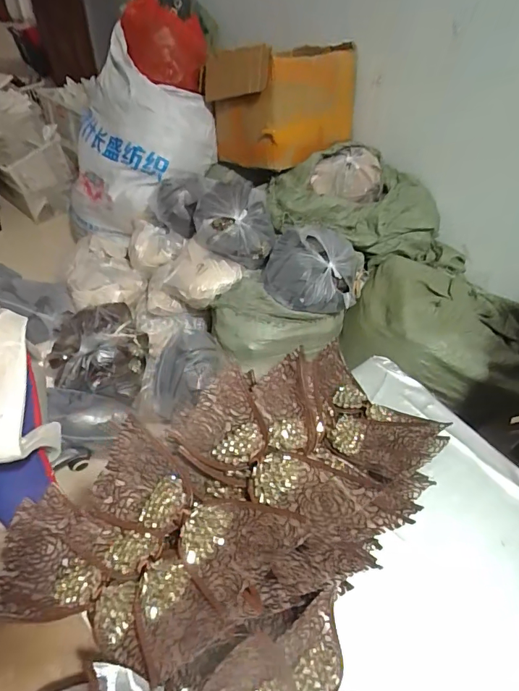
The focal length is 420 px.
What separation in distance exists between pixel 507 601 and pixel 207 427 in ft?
1.302

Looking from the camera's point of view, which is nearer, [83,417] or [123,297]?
[83,417]

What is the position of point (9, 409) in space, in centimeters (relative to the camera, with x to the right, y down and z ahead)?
(-35.3, 9.1, 59.5)

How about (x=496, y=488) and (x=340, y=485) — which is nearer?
(x=340, y=485)

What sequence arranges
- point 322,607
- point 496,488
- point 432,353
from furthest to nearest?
1. point 432,353
2. point 496,488
3. point 322,607

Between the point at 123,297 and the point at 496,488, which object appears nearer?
the point at 496,488

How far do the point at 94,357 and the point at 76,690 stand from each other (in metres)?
0.956

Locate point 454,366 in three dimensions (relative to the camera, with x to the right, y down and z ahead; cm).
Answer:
(51.4, 5.6, 110.2)

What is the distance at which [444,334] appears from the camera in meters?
1.119

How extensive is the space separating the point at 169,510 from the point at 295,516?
133mm

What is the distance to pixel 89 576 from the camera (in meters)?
0.414

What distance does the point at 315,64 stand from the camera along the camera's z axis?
129.9 centimetres

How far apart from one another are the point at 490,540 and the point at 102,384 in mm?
1058

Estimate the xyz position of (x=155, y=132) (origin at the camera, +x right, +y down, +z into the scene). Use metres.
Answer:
(-0.361, -0.744, 1.491)

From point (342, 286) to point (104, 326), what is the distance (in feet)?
2.363

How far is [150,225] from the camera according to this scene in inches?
58.03

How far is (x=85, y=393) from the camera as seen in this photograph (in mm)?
1238

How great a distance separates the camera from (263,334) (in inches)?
47.31

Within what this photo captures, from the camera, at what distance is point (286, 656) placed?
0.389 m

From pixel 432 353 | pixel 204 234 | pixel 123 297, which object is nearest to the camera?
pixel 432 353

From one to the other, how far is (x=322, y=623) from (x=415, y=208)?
1275mm

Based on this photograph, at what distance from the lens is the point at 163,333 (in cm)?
139.8

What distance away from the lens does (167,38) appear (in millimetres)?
1316
